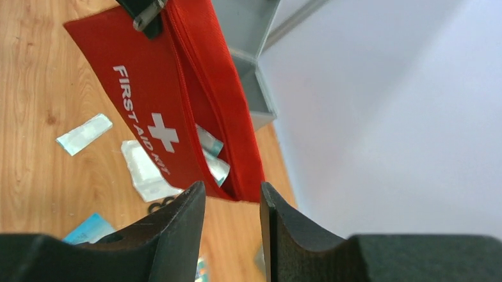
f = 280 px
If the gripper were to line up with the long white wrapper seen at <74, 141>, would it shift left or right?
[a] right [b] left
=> [b] left
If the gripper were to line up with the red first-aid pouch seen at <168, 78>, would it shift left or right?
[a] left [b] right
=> [a] left
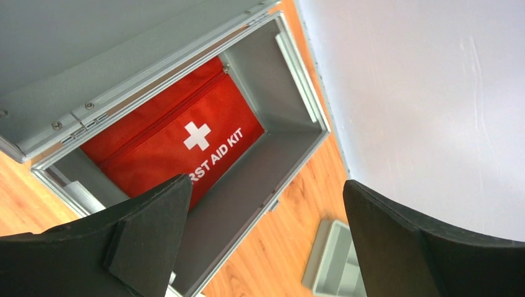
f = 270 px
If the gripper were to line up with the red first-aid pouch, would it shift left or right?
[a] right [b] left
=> [b] left
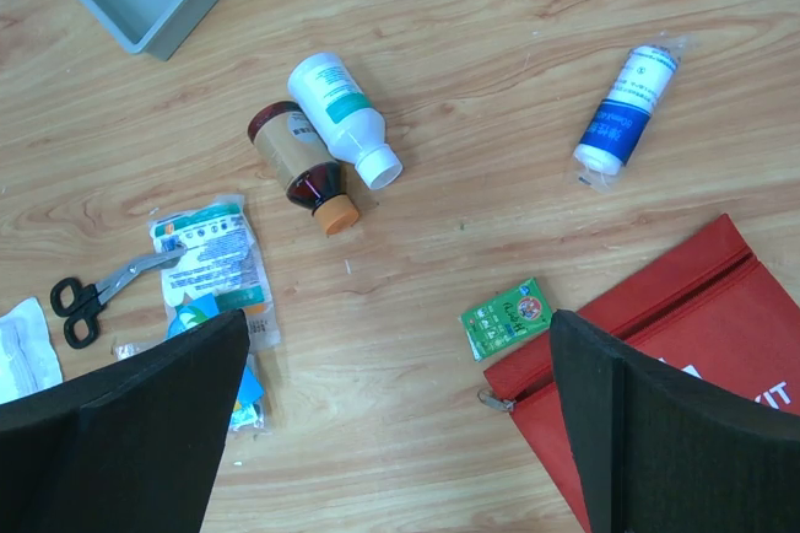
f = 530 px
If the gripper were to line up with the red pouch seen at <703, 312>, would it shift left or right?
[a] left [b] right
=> [b] right
